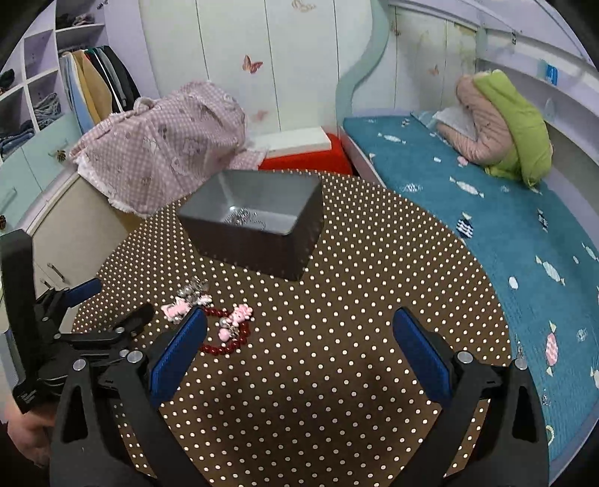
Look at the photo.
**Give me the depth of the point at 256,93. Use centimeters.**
119.1

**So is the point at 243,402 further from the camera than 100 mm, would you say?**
yes

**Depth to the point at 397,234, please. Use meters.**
0.263

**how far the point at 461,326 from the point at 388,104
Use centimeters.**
157.1

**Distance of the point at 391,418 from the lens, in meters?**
0.132

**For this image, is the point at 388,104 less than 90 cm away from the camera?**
no

